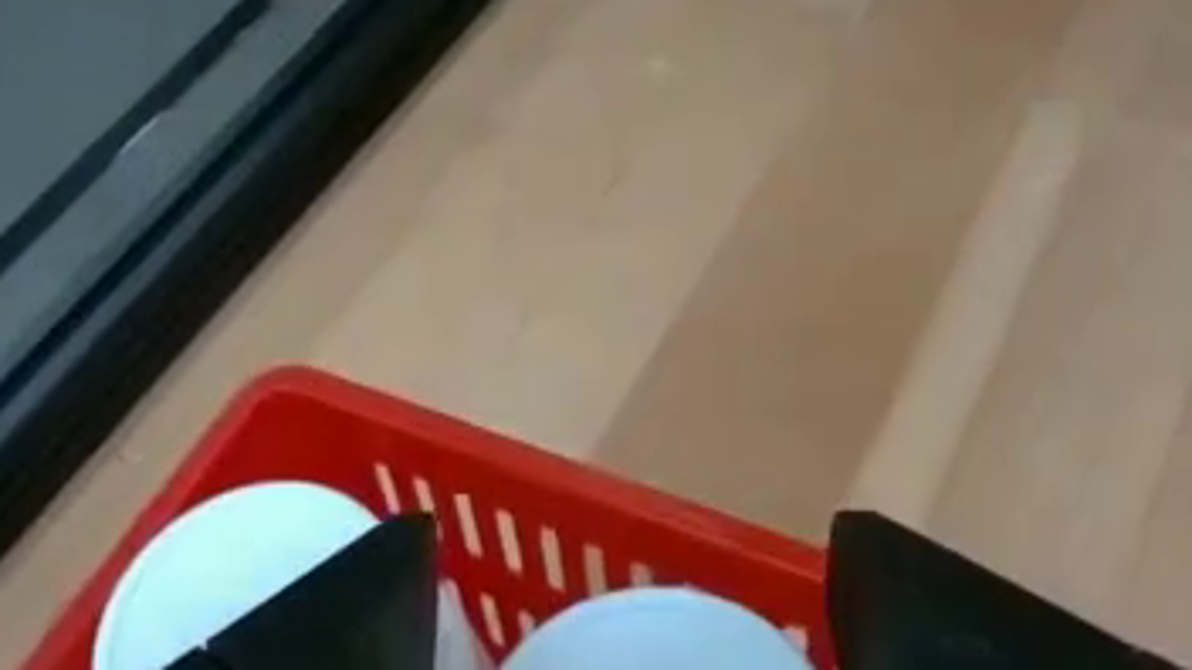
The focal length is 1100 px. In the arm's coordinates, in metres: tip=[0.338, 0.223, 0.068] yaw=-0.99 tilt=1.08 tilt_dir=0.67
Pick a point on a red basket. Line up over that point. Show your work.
Red basket: pixel (560, 536)
Spot straight below the gripper: (636, 575)
Offset right in the picture ≈ -0.011 m
Offset up in the picture ≈ 0.020 m
Picture right, in the arm's axes = (cos(yaw), sin(yaw)) = (cos(-0.99), sin(-0.99)) = (0.549, -0.836)
Picture up, in the arm's axes = (-sin(yaw), cos(yaw)) = (0.836, 0.549)
Move = offset right * picture right + offset up * picture up = -0.011 * (0.549, -0.836) + 0.020 * (0.836, 0.549) = (0.011, 0.020) m
Goal = tip + move = (0.338, 0.223) + (0.011, 0.020) = (0.349, 0.243) m
Length of the move = sqrt(0.011^2 + 0.020^2) = 0.023 m
Lined up already (within 0.02 m)? 0.023 >= 0.02, so no
